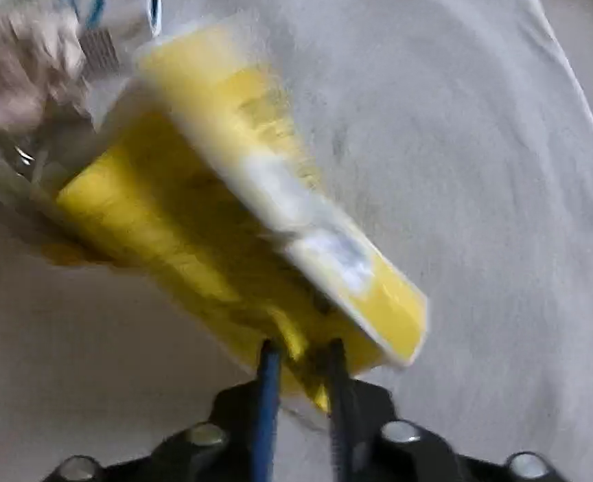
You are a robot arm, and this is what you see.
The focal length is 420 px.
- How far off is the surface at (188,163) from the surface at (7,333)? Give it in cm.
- About 11.7 centimetres apart.
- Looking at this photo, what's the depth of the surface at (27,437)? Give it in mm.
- 127 millimetres from the camera.
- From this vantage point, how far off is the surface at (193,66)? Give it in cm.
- Approximately 8.6 centimetres.
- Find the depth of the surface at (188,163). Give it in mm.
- It's 98 millimetres away.
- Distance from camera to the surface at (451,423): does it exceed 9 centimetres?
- yes
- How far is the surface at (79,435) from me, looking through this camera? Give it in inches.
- Roughly 5.2 inches from the viewpoint.
